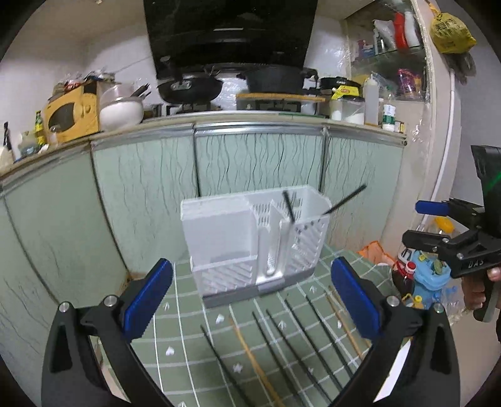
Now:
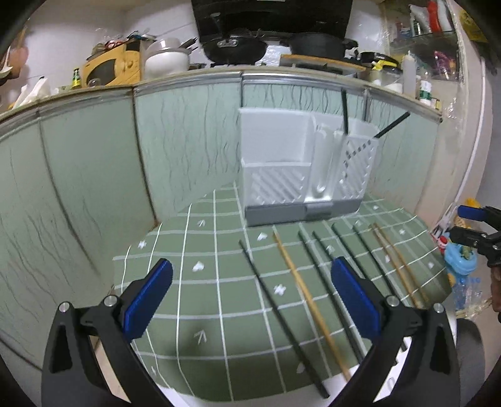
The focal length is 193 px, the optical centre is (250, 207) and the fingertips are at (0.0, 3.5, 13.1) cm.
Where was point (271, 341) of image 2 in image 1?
out of view
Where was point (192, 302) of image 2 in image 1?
[170, 381]
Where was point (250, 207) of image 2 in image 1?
[205, 297]
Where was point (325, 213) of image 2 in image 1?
[278, 288]
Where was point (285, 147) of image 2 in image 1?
[231, 242]
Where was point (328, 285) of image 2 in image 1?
[279, 361]
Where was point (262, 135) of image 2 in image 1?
[206, 237]
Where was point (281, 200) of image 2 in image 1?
[233, 286]
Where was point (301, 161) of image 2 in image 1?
[248, 254]
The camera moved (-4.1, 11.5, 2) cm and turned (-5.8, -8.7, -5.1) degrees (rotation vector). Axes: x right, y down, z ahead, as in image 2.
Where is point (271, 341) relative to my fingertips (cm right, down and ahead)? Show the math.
Same point in image 1: out of view, so can't triangulate
Depth ≈ 16.3 cm
Right of the camera ≈ 2.1 cm
Down from the camera ≈ 13.8 cm
From the fingertips = (right, down, depth) − fingertips = (2.1, 13.8, 16.3) − (0.0, 3.5, 13.1) = (2.1, 10.3, 3.2) cm
Is that point where the fingertips would close? no
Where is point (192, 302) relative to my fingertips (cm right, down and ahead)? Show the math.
Same point in image 1: (170, 381)
Lens distortion: too large to triangulate
Depth ≈ 19.9 cm
Right of the camera ≈ -6.9 cm
Down from the camera ≈ 11.1 cm
From the fingertips = (right, down, depth) − fingertips = (-6.9, 11.1, 19.9) − (0.0, 3.5, 13.1) = (-6.9, 7.6, 6.8) cm
Is that point where the fingertips would close? no
